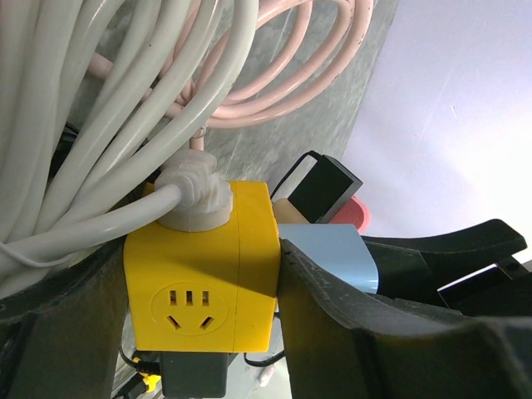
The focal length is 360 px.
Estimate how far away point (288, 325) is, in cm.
11.9
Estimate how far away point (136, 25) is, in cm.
9.9
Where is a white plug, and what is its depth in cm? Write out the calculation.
Pixel: (199, 214)
Edge pixels: (193, 150), (193, 231)
Span in pixels = 231 − 150 = 81 px
Physical span ≈ 3.0 cm
Depth = focal length × physical span / span in pixels = 360 × 3.0 / 81 = 13.3 cm
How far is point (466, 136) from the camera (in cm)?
58.6
